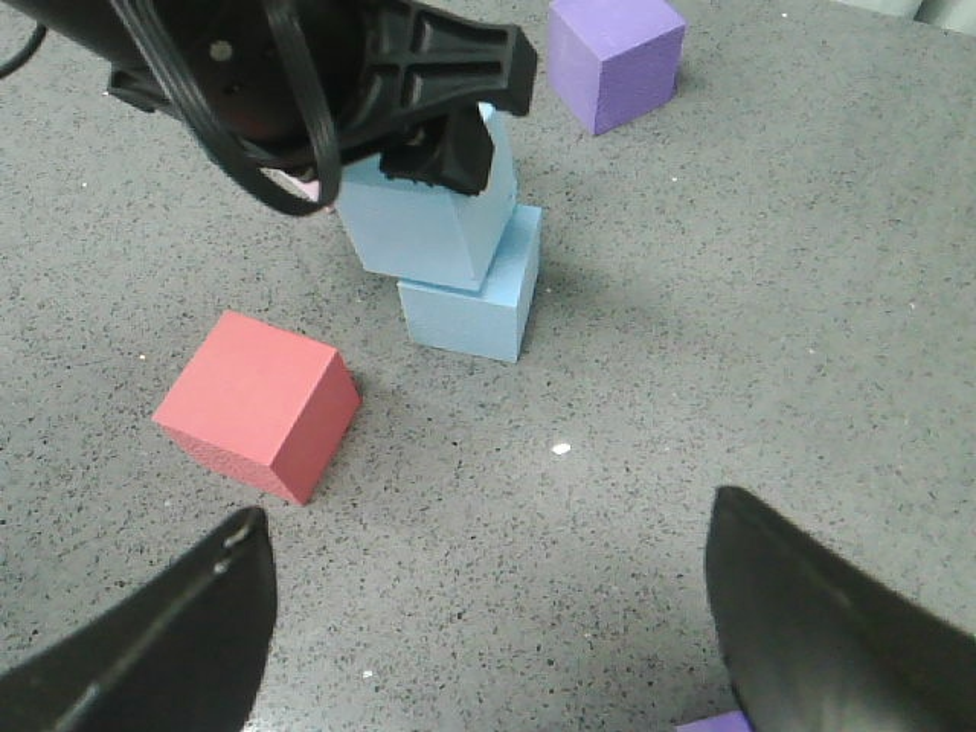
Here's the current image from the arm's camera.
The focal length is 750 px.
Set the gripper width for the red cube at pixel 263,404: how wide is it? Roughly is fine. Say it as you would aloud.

Three inches.

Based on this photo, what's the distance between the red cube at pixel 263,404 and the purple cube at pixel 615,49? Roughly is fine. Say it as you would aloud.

Eleven inches.

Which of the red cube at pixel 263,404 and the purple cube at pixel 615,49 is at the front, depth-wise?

The red cube.

